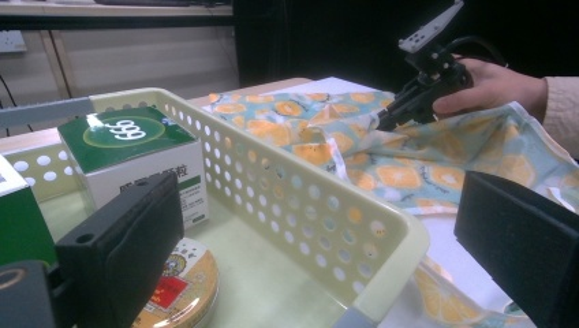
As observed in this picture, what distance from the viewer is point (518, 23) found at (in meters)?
0.659

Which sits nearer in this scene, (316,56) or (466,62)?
(466,62)

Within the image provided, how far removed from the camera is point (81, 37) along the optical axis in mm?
1222

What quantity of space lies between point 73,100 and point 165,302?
0.203 meters

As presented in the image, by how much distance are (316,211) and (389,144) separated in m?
0.230

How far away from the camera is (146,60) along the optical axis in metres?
1.454

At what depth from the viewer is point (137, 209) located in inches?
2.73

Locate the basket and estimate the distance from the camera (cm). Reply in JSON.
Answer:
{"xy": [328, 226], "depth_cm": 18.4}

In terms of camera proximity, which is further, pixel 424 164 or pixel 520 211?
pixel 424 164

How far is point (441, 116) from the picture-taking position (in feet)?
1.190

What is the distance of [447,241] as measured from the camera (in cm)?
25.2

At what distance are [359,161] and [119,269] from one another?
320mm

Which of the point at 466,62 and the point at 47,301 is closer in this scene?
the point at 47,301

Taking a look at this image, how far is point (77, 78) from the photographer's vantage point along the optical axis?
49.69 inches

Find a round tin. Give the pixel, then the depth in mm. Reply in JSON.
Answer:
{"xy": [179, 283], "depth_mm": 171}

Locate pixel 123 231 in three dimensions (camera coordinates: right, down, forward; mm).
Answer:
(-36, 15, 64)

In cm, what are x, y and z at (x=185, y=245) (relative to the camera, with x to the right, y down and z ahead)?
(-6.8, 5.4, 19.5)

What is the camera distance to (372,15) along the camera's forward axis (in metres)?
0.981

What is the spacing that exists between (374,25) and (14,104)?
137.2 centimetres
